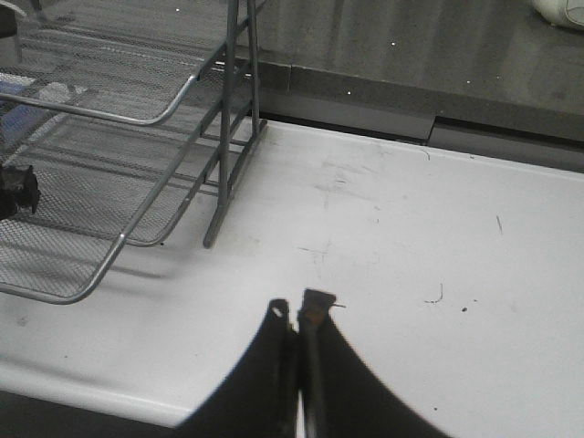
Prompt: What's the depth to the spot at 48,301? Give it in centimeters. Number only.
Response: 30.2

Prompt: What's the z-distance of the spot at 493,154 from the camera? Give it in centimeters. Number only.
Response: 68.9

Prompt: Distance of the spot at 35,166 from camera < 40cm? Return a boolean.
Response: False

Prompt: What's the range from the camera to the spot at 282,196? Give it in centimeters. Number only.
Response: 57.1

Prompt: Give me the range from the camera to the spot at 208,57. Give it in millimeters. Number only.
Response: 406

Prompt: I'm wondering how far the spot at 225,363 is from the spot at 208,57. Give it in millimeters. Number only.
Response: 270

